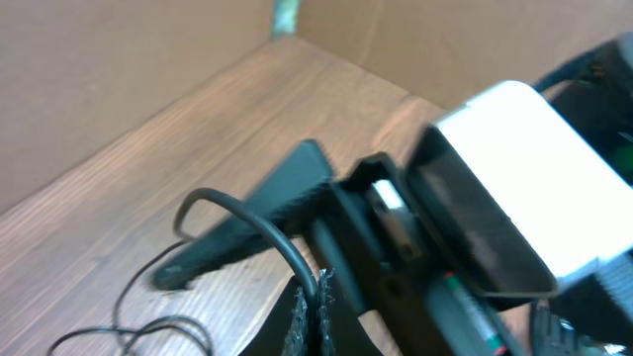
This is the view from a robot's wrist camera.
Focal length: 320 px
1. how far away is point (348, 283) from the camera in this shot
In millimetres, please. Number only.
152
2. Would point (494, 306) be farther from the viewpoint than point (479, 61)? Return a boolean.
False
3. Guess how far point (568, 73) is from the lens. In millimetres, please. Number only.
134
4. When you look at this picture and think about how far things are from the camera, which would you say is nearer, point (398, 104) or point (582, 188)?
point (582, 188)
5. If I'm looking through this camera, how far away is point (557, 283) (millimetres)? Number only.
62
